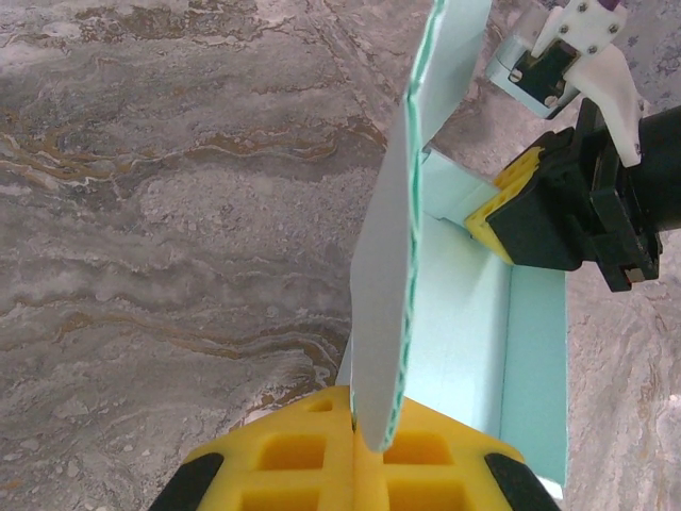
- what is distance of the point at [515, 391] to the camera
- The depth is 22.4 centimetres.
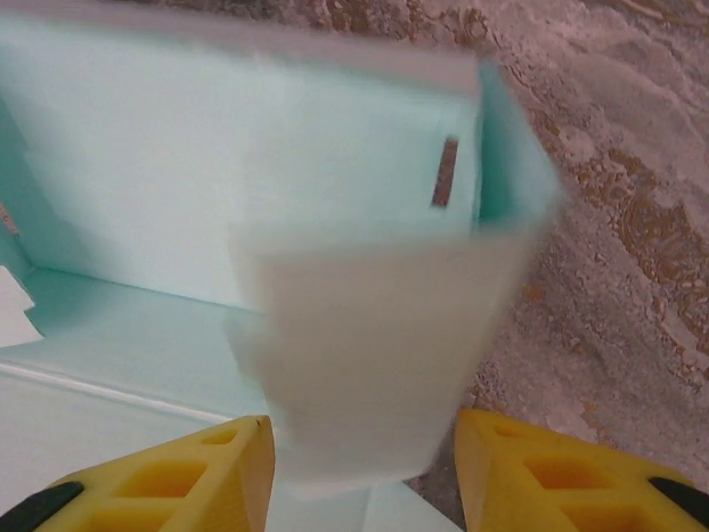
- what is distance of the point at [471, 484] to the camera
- The depth is 8.2 centimetres.
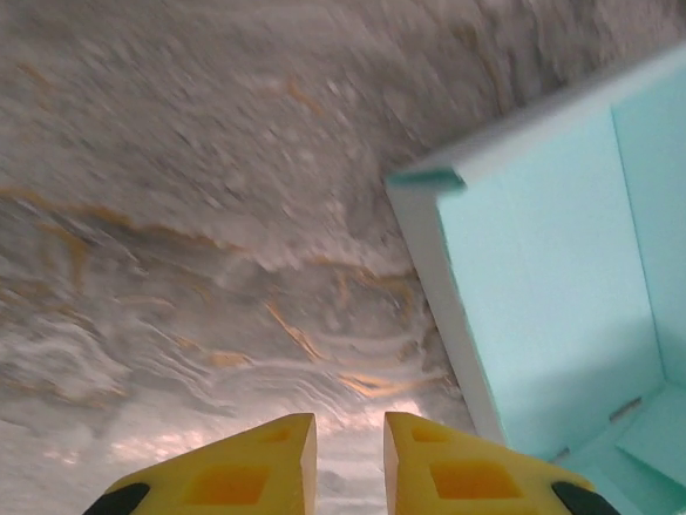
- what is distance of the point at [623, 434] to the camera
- The depth is 20.7 centimetres.
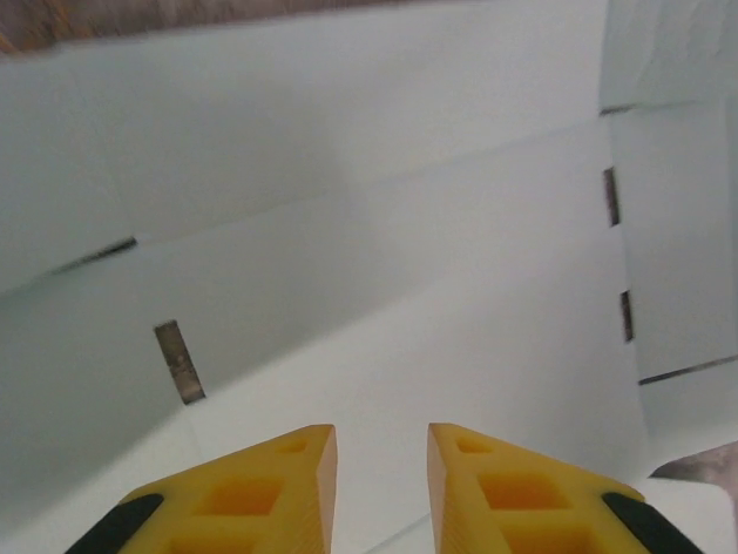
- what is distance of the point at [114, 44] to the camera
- The depth is 9.4 centimetres.
